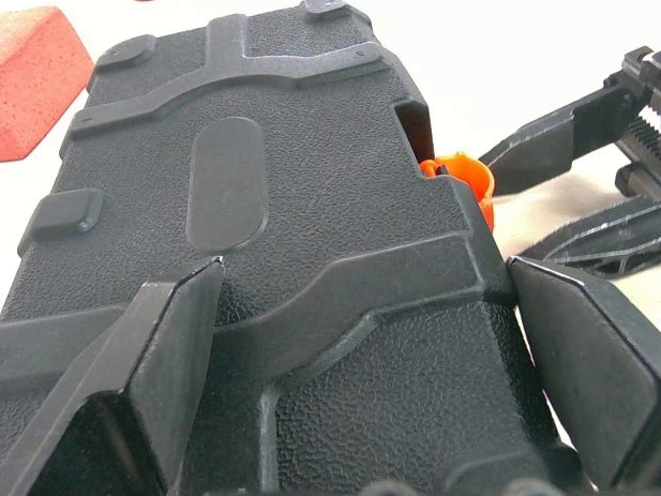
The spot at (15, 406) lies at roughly 9cm from the camera.
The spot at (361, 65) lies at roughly 14cm from the camera.
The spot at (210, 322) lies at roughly 9cm from the camera.
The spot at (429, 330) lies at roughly 9cm from the camera.
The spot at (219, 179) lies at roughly 13cm from the camera.
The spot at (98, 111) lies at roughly 15cm from the camera.
